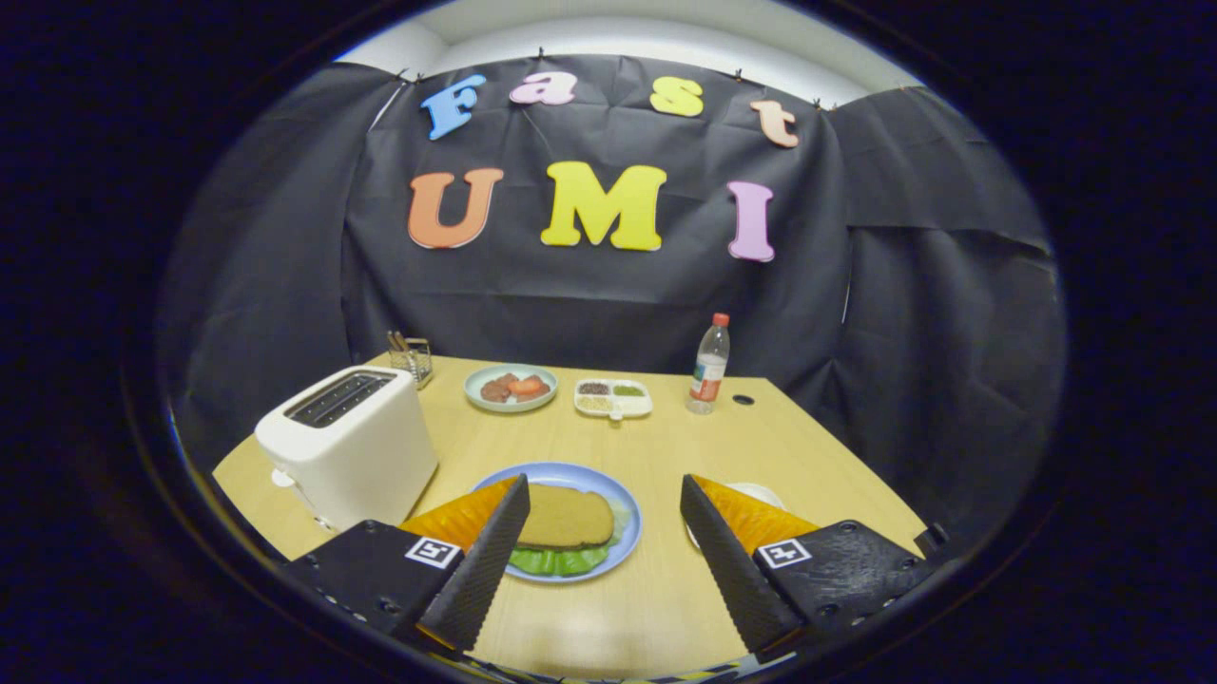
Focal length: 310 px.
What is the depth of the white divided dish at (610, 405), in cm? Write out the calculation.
Physical size ≈ 16.4 cm
Opposite edges: (573, 398), (651, 401)
Size in the image = √((651 - 573)² + (401 - 398)²) = 78 px
Depth = focal length · physical size / size in the image = 310 · 16.4 / 78 = 65.2 cm
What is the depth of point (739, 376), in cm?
100.9
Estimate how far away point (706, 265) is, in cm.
89.1
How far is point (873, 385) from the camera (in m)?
0.743
